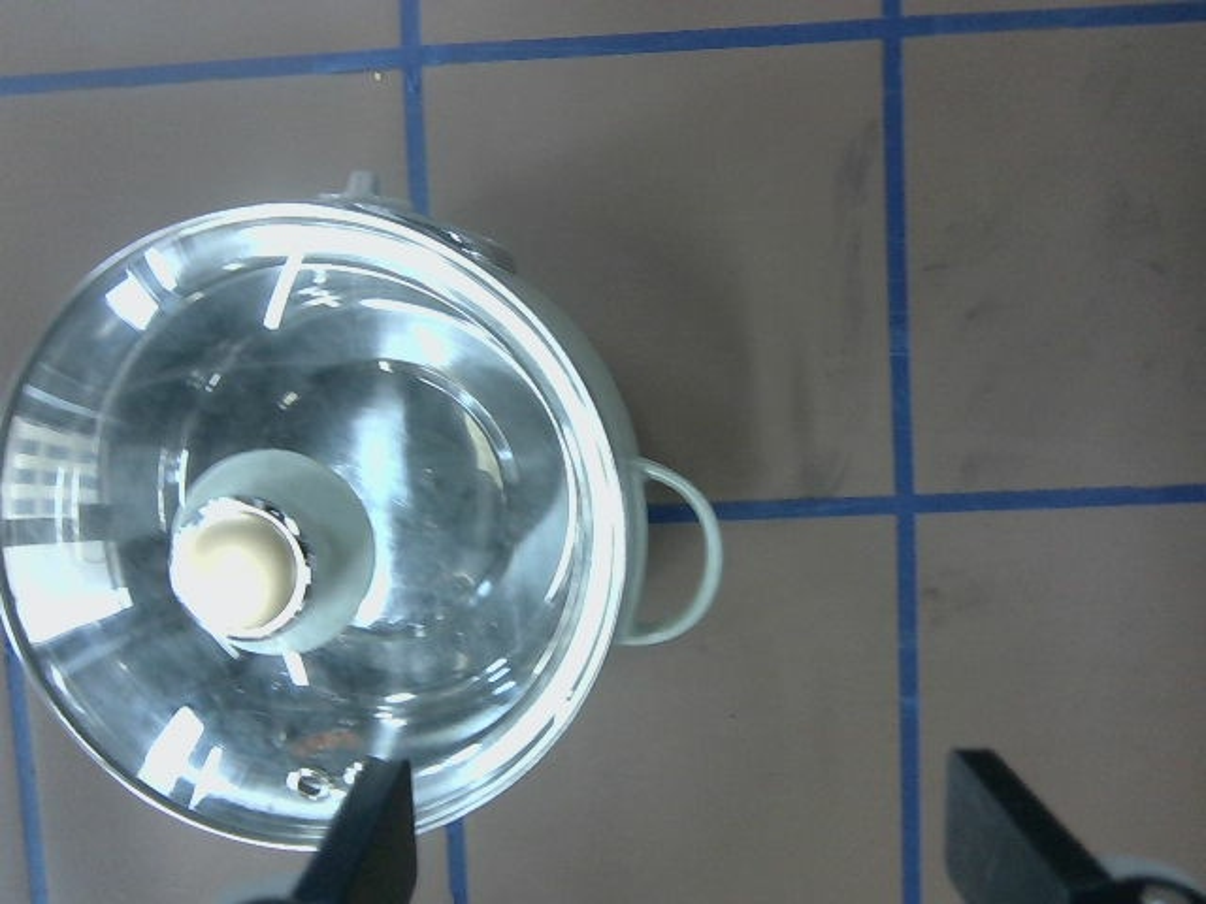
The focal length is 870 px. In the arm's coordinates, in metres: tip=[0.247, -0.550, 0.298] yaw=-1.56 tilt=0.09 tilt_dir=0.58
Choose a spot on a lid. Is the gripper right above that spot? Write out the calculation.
Lid: at (311, 490)
Going straight down, the gripper lands at: (659, 551)
Error right in the image ≈ -0.117 m
Error up in the image ≈ 0.044 m
Image right, in the arm's axes = (cos(yaw), sin(yaw)) = (cos(-1.56), sin(-1.56)) = (0.011, -1.000)
Image up, in the arm's axes = (-sin(yaw), cos(yaw)) = (1.000, 0.011)
Move = error right × image right + error up × image up = -0.117 × (0.011, -1.000) + 0.044 × (1.000, 0.011) = (0.043, 0.117) m
New position = tip + move = (0.247, -0.550) + (0.043, 0.117) = (0.290, -0.433) m
Distance to move = √(0.043² + 0.117²) = 0.125 m
Lined up (within 0.02 m)? 0.125 ≥ 0.02, so no
